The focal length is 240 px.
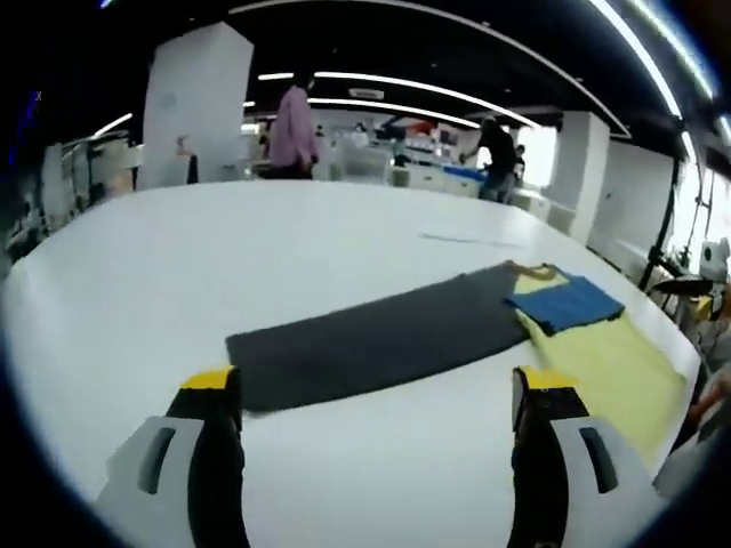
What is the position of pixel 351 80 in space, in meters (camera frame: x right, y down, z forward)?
(-0.584, -4.462, 4.467)

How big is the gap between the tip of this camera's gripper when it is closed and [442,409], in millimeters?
89

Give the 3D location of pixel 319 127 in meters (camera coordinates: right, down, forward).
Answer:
(-1.458, -3.636, 5.374)

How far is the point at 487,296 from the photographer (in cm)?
30.9

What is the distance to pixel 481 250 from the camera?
47.1 cm

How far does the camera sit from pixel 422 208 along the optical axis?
2.369 feet

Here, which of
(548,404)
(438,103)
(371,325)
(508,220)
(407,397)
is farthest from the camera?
(438,103)

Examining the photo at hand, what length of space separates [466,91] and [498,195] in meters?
3.554

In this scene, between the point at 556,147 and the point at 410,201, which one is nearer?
the point at 410,201

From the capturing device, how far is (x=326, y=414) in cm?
14.9

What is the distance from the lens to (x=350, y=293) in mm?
288

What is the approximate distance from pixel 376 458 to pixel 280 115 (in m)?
1.942

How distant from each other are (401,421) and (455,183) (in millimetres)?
2549

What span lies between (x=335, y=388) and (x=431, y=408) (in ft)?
0.250

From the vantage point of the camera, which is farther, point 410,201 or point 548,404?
point 410,201

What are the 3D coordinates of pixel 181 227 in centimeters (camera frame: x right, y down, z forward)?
(-44.4, -9.3, 41.5)

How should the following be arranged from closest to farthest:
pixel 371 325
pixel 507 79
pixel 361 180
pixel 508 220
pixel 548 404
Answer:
1. pixel 548 404
2. pixel 371 325
3. pixel 508 220
4. pixel 361 180
5. pixel 507 79

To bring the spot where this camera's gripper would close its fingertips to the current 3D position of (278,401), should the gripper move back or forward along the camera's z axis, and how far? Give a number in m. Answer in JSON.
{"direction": "forward", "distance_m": 0.026}

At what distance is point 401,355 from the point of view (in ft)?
0.683

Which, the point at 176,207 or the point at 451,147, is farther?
the point at 451,147

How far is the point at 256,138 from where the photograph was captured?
2.010 m

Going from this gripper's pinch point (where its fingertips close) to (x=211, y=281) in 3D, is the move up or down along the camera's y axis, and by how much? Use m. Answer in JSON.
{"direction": "up", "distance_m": 0.033}

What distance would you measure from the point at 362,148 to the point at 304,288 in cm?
217.1

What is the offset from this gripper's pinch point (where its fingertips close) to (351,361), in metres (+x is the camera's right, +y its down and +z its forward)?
(-0.018, 0.029, 0.071)

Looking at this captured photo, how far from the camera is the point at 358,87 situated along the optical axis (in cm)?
483.4

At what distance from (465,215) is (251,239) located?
623 millimetres

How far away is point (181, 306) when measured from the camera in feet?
0.702
